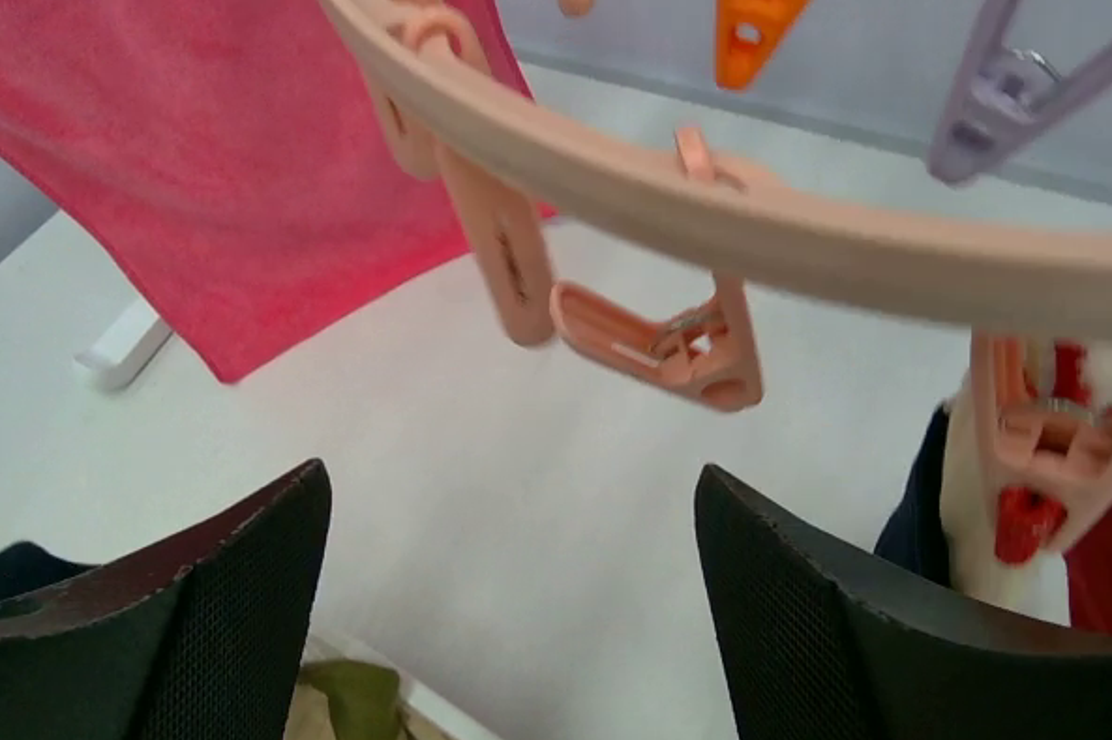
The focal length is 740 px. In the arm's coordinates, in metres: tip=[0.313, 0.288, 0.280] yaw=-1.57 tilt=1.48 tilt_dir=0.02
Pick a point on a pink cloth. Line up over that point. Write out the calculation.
Pink cloth: at (173, 88)
Where the gripper would land: (605, 728)
Offset right in the picture ≈ -0.196 m
Offset up in the picture ≈ 0.279 m
Picture right, in the arm's axes = (cos(yaw), sin(yaw)) = (cos(-1.57), sin(-1.57)) = (0.001, -1.000)
Picture up, in the arm's axes = (-sin(yaw), cos(yaw)) = (1.000, 0.001)
Move = offset right × picture right + offset up × picture up = -0.196 × (0.001, -1.000) + 0.279 × (1.000, 0.001) = (0.279, 0.196) m
Goal = tip + move = (0.313, 0.288) + (0.279, 0.196) = (0.592, 0.484) m
Distance to move = √(0.279² + 0.196²) = 0.341 m
Lined up already (within 0.02 m)? 0.341 ≥ 0.02, so no
